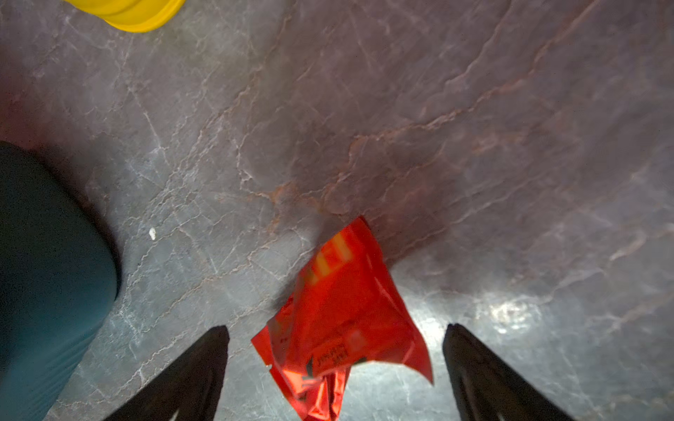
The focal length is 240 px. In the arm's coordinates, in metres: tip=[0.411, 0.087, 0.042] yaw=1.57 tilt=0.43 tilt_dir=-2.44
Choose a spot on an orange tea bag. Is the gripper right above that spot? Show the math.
Orange tea bag: at (342, 322)
Where the gripper would land: (334, 341)
Gap right in the image: about 0.005 m
Gap up in the image: about 0.013 m
Image right, in the arm's axes = (cos(yaw), sin(yaw)) = (cos(1.57), sin(1.57)) = (0.001, 1.000)
Image up, in the arm's axes = (-sin(yaw), cos(yaw)) = (-1.000, 0.001)
Move = gap right * image right + gap up * image up = 0.005 * (0.001, 1.000) + 0.013 * (-1.000, 0.001) = (-0.013, 0.005) m
New position = tip + move = (0.411, 0.087) + (-0.013, 0.005) = (0.398, 0.092) m
Length of the move = sqrt((-0.013)^2 + 0.005^2) = 0.014 m
Lined up (within 0.02 m)? 0.014 < 0.02, so yes
